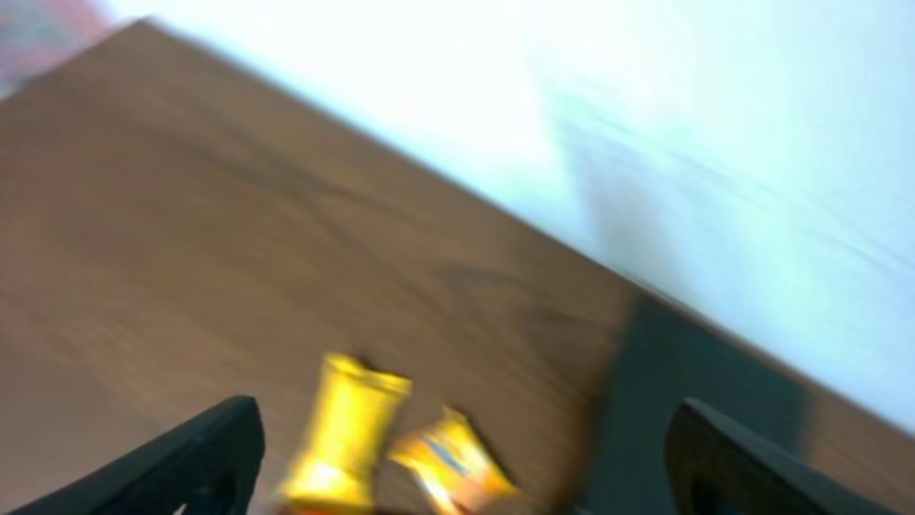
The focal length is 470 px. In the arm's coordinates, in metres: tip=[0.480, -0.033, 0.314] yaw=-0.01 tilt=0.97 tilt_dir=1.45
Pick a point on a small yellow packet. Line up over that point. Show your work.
Small yellow packet: pixel (443, 452)
Spot straight below the gripper: (392, 491)
Gap right in the picture: about 0.039 m
Gap up in the picture: about 0.027 m
Picture right, in the arm's axes = (cos(yaw), sin(yaw)) = (cos(-0.01), sin(-0.01)) = (1.000, -0.010)
Picture up, in the arm's axes = (-sin(yaw), cos(yaw)) = (0.010, 1.000)
Move = gap right * picture right + gap up * picture up = 0.039 * (1.000, -0.010) + 0.027 * (0.010, 1.000) = (0.039, 0.027) m
Target = tip + move = (0.480, -0.033) + (0.039, 0.027) = (0.519, -0.006) m
Distance to move = sqrt(0.039^2 + 0.027^2) = 0.047 m
Lined up before moving (within 0.02 m)? 0.047 >= 0.02, so no
